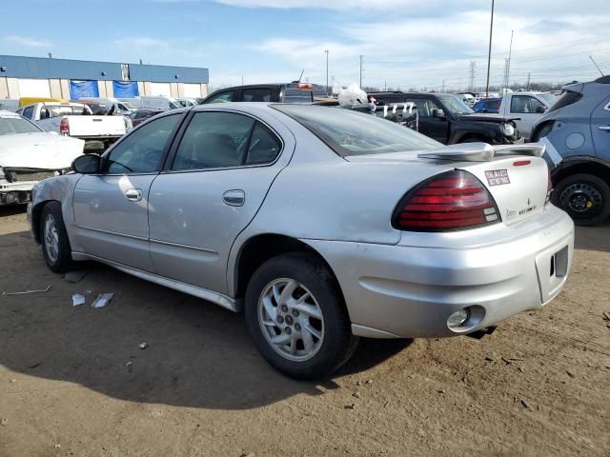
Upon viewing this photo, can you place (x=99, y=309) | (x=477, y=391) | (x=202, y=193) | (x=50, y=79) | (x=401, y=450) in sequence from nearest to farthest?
1. (x=401, y=450)
2. (x=477, y=391)
3. (x=202, y=193)
4. (x=99, y=309)
5. (x=50, y=79)

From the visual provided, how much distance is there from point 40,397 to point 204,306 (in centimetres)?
148

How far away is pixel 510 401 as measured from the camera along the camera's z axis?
103 inches

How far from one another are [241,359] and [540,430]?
1742 mm

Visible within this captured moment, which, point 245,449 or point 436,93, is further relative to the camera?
point 436,93

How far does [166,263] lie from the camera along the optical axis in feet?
11.6

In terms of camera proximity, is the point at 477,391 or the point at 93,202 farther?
the point at 93,202

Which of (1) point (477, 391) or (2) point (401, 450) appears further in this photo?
(1) point (477, 391)

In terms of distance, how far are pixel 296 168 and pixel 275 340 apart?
1.02 meters

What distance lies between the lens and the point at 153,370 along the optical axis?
3066mm

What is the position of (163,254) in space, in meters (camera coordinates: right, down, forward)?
(-1.01, 0.19, 3.53)

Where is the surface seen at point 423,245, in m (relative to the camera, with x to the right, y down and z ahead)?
(0.55, 0.08, 2.28)

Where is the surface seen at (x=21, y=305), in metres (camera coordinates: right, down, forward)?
(-2.38, 0.64, 4.16)

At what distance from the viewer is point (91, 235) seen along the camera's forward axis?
4.27 metres

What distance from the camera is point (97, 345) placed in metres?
3.43

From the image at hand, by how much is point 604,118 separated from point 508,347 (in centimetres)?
444

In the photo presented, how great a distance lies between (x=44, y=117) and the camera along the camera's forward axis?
13539mm

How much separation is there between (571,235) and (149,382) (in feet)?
8.78

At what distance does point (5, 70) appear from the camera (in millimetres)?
45031

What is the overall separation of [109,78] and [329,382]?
57021 mm

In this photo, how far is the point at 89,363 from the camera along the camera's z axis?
318cm

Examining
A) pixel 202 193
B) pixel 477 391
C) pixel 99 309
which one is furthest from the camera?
pixel 99 309

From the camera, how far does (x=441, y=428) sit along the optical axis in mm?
2414
